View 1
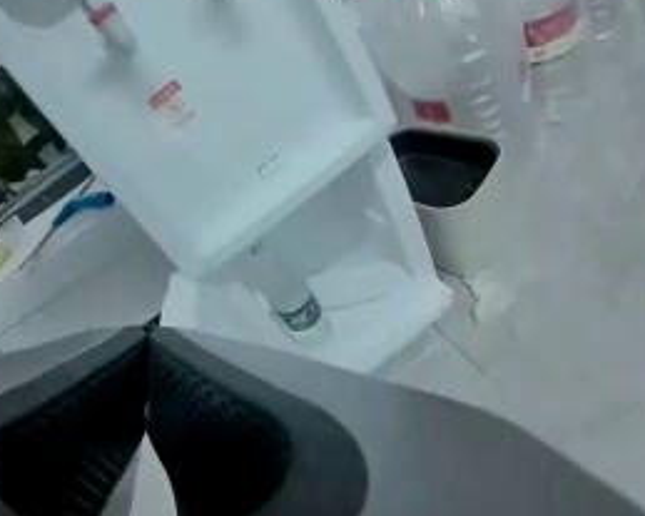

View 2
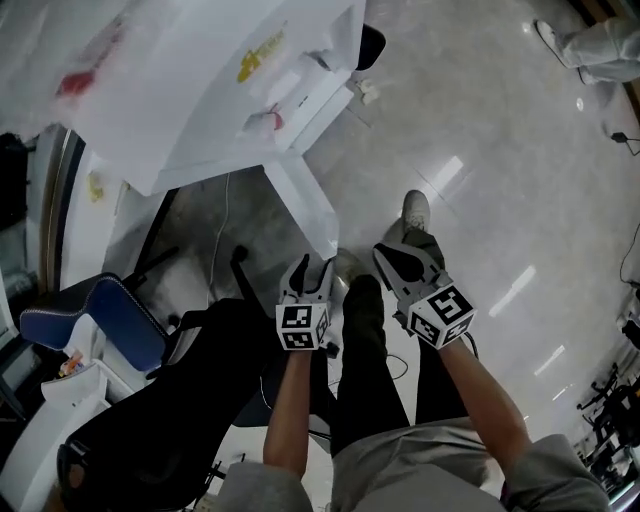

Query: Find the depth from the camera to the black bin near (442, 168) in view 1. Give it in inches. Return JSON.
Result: {"value_in": 30}
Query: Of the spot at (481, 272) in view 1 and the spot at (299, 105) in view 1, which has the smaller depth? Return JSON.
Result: {"value": "spot at (299, 105) in view 1"}
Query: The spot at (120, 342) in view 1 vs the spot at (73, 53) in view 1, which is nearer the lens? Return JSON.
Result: {"value": "spot at (120, 342) in view 1"}
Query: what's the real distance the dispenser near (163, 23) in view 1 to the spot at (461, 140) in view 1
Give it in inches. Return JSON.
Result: {"value_in": 23}
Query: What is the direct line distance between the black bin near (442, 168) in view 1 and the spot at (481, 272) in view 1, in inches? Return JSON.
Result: {"value_in": 8}
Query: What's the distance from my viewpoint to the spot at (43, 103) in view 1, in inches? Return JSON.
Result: {"value_in": 9}
